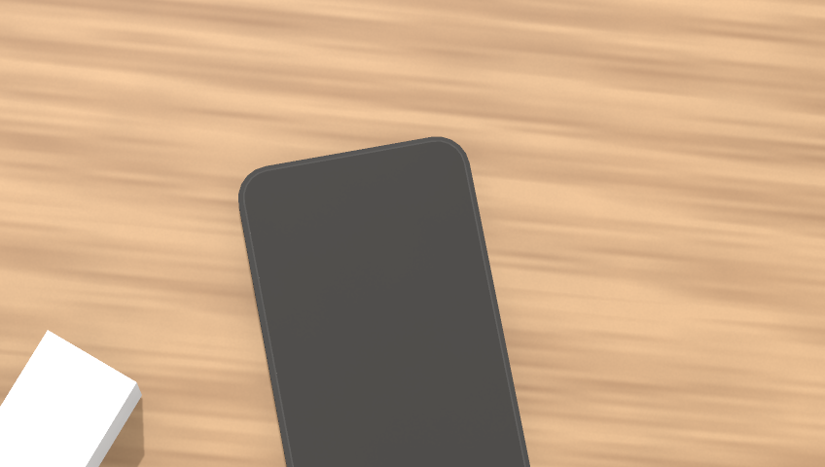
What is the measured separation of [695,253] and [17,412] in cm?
21.8

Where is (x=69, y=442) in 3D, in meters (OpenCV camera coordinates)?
(-0.100, 0.061, 0.741)

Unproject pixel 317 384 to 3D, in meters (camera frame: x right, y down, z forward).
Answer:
(-0.029, 0.046, 0.777)

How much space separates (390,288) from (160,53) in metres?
0.105

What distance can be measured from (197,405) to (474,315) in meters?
0.090

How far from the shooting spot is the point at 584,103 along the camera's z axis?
2.643ft

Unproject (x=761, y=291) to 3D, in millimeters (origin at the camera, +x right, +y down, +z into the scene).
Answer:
(110, 18, 798)

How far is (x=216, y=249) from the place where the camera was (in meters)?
0.790

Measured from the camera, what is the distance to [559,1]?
811 millimetres

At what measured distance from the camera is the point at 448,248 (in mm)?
786

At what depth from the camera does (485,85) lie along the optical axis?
805mm

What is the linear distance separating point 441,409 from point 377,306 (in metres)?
0.037

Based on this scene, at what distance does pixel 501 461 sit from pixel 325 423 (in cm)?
5.5

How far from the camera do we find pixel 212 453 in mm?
779

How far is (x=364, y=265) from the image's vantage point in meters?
0.784

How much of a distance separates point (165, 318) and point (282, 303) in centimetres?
3.7

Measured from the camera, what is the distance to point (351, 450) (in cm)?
77.4

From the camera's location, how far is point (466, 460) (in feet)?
2.543
